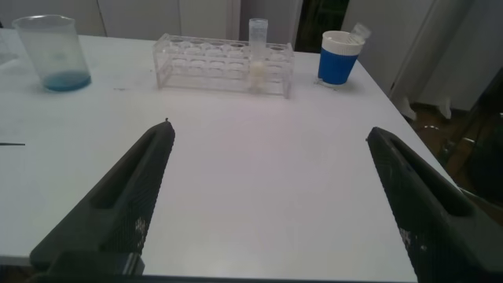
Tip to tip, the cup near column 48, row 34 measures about 11.9 cm.
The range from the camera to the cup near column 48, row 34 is 37.2 cm.
